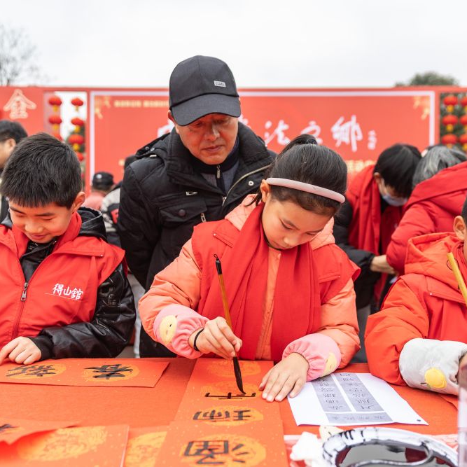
true width of the black baseball cap at <202, 89>: 0.17 metres
the calligraphy brush at <230, 325> actual length: 0.28 metres
the calligraphy brush at <230, 325> observed depth: 1.34 metres
